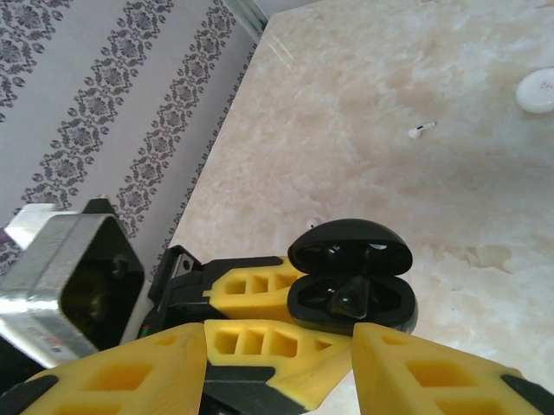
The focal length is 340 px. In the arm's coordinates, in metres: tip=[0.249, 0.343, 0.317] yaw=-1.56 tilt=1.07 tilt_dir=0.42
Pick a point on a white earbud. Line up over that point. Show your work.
White earbud: at (414, 133)
Spot straight below the gripper: (345, 351)
Offset right in the image ~ 0.004 m
Offset up in the image ~ 0.273 m
Image right, in the arm's axes = (cos(yaw), sin(yaw)) = (cos(-1.56), sin(-1.56)) = (0.011, -1.000)
Image up, in the arm's axes = (-sin(yaw), cos(yaw)) = (1.000, 0.011)
Move = offset right * image right + offset up * image up = 0.004 * (0.011, -1.000) + 0.273 * (1.000, 0.011) = (0.273, -0.001) m
New position = tip + move = (0.249, 0.343) + (0.273, -0.001) = (0.522, 0.342) m
Length of the move = sqrt(0.273**2 + (-0.001)**2) = 0.273 m
Lined up to begin with (within 0.02 m)? 0.273 >= 0.02, so no
